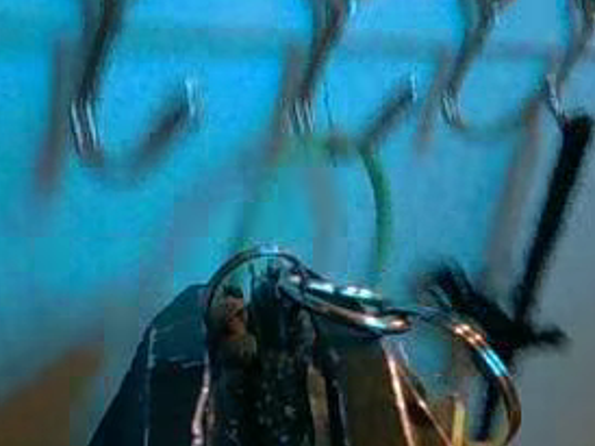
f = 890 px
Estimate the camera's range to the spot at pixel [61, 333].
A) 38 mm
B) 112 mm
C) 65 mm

B

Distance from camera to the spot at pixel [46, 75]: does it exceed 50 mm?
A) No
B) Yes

B

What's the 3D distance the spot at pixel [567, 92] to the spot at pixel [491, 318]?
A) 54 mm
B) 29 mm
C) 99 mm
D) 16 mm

A

